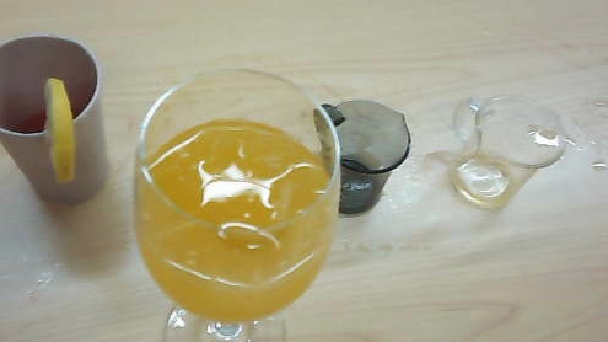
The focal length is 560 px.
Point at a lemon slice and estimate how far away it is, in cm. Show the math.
Position in the image: (58, 131)
Edges: (56, 78), (67, 182)
Size in pixels = sqrt((67 - 56)**2 + (182 - 78)**2) = 105 px
Real size ~ 5.3 cm
Depth = focal length * real size / size in pixels = 560 * 5.3 / 105 = 28.3 cm
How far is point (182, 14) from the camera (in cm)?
48.6
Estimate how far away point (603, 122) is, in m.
0.462
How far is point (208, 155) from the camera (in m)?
0.202
